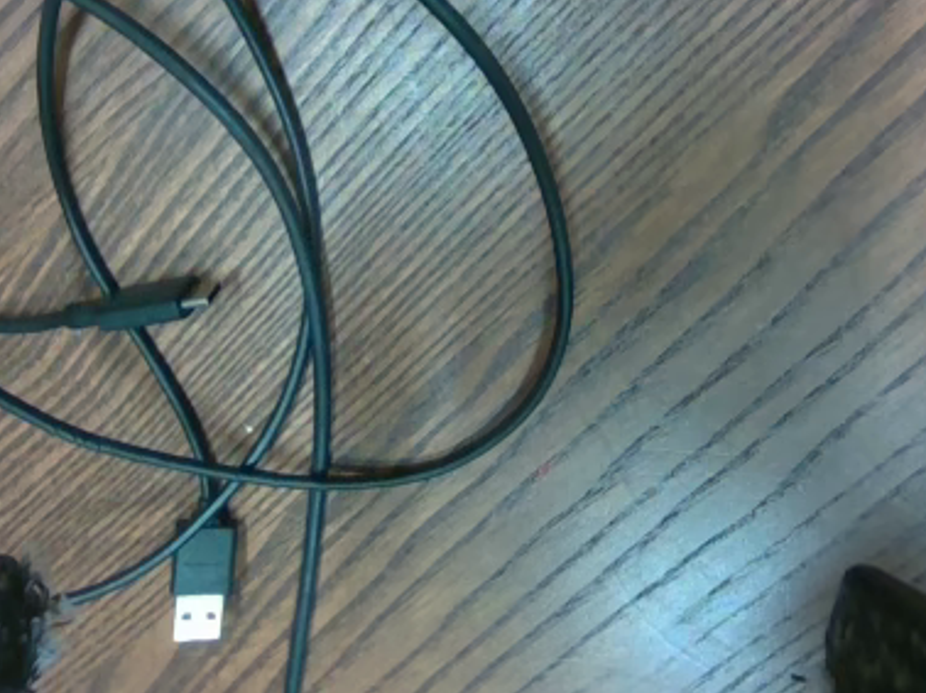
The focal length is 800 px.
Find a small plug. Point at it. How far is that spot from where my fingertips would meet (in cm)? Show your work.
Where the fingertips would meet: pixel (444, 604), depth: about 9.5 cm
Small plug: pixel (204, 559), depth: about 20.3 cm
Forward = object depth - fingertip depth = 20.3 - 9.5 = 10.8 cm
Right of the fingertips: about -6.2 cm
Down from the fingertips: about 2.9 cm
Total distance = sqrt(forward^2 + right^2 + down^2) = sqrt(10.8^2 + (-6.2)^2 + 2.9^2) = 12.8 cm
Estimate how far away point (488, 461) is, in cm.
19.4
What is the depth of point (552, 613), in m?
0.202
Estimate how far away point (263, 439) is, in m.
0.197
